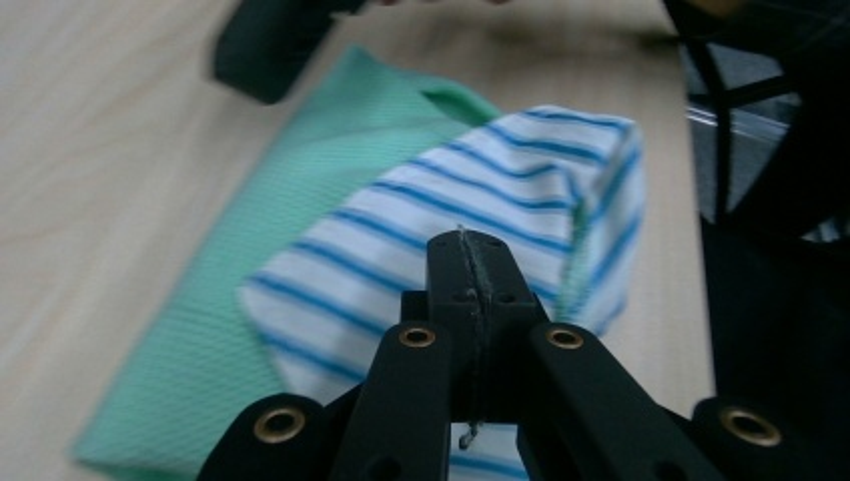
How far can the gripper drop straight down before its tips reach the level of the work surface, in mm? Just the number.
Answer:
48
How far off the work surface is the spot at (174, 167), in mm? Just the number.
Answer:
0
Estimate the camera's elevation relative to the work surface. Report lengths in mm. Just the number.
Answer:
149
